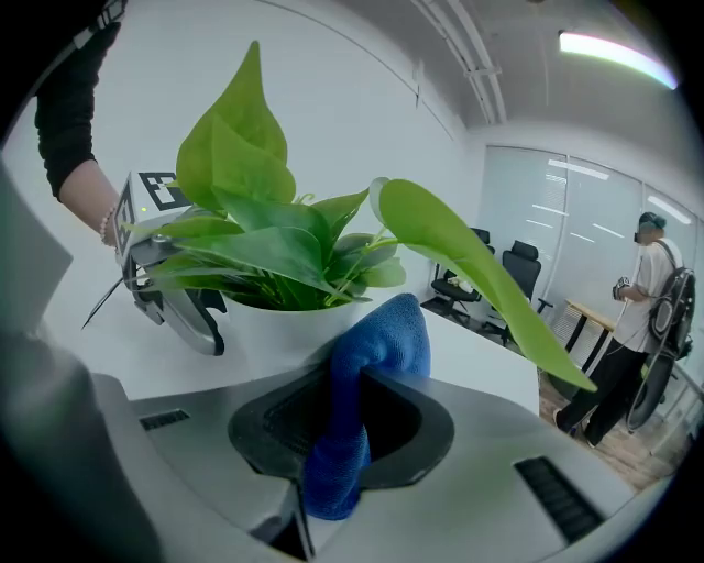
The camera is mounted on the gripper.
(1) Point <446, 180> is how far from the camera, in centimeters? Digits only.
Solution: 150.4
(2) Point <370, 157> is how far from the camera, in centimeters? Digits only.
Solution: 87.3
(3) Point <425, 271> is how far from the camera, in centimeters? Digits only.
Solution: 182.5
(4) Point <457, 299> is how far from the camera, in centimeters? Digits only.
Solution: 154.2
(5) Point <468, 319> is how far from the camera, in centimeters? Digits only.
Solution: 187.5
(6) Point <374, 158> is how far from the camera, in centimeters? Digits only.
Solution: 89.3
